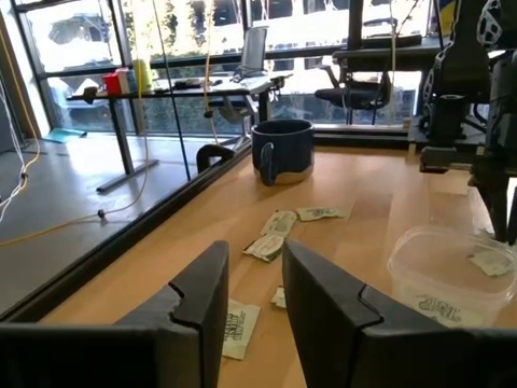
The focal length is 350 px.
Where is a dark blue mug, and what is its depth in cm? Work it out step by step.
Location: (282, 136)
Edge pixels: (253, 152), (312, 152)
Size in the image = 312 − 253 = 59 px
True size ≈ 9.9 cm
Depth = focal length × true size ÷ size in the image = 350 × 9.9 ÷ 59 = 58.7 cm
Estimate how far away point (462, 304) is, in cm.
24.2
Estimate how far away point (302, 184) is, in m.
0.579
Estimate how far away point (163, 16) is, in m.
3.408
